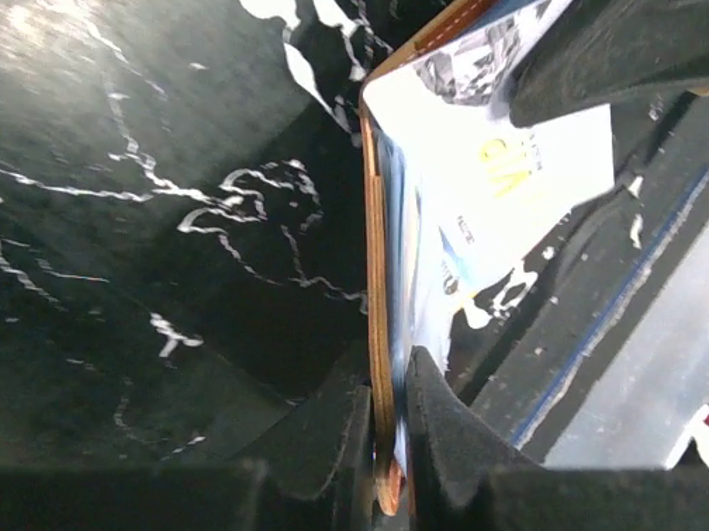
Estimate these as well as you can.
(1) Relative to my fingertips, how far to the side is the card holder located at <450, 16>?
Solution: Right by 0.6 inches.
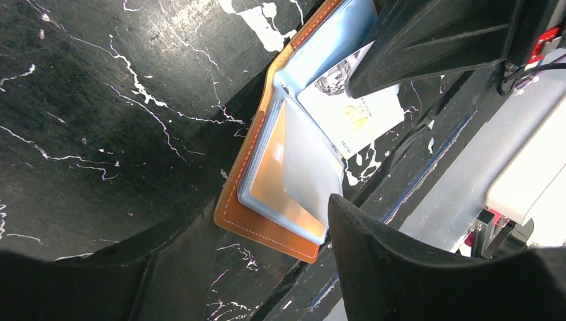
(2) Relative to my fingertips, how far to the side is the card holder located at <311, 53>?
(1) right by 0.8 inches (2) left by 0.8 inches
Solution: (1) right by 0.8 inches
